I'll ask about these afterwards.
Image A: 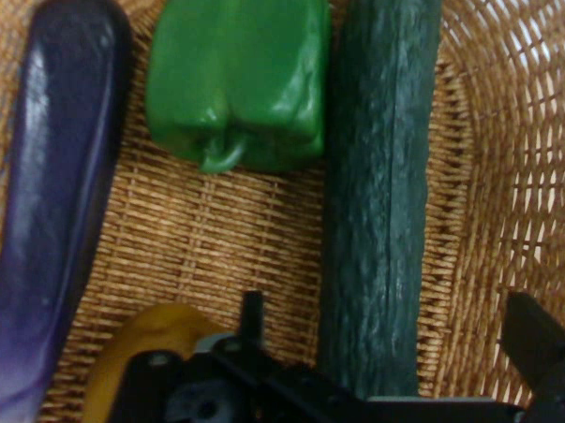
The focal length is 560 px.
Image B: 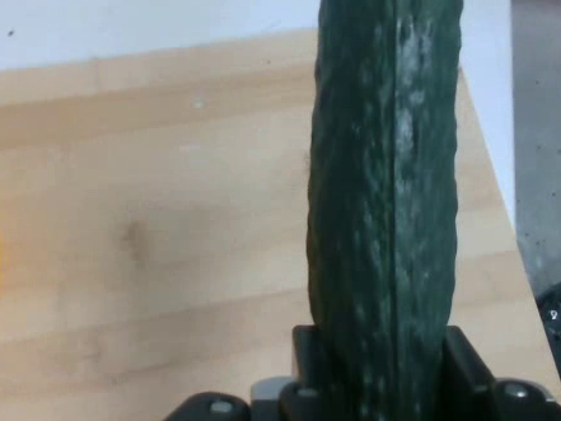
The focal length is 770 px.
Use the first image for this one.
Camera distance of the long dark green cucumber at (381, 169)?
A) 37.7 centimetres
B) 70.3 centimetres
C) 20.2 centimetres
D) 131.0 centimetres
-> C
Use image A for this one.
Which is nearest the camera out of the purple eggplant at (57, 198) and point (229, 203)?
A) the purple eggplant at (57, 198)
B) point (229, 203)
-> A
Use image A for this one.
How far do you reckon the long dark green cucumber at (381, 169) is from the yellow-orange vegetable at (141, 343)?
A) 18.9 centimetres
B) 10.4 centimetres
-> B
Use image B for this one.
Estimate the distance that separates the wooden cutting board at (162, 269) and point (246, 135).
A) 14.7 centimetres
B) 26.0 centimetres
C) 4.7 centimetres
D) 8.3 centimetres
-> D
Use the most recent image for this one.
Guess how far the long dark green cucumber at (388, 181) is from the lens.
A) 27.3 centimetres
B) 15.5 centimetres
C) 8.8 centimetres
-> B
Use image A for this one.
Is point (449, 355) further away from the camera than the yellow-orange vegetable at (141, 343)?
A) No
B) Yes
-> B
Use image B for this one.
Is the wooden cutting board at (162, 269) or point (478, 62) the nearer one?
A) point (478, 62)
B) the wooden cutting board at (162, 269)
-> B
